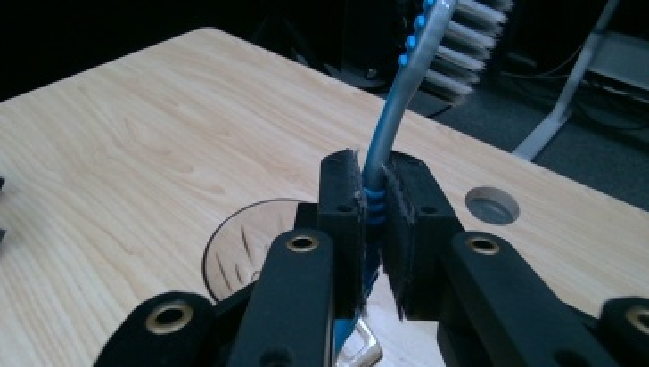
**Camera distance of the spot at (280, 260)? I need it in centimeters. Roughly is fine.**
7 centimeters

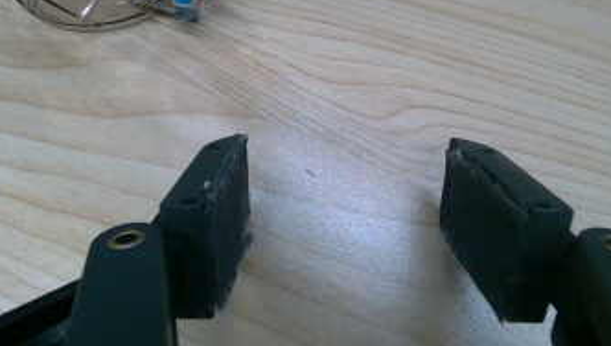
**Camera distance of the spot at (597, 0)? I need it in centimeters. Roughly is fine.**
15 centimeters

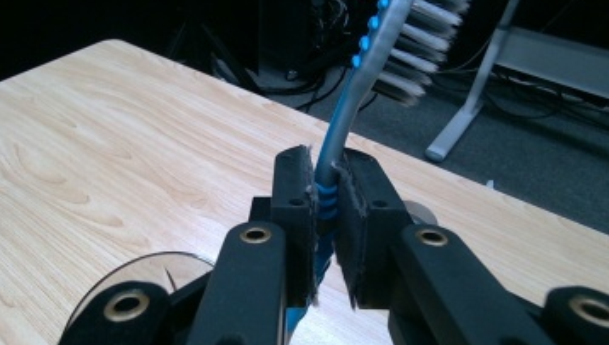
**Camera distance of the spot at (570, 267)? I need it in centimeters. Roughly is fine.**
31 centimeters

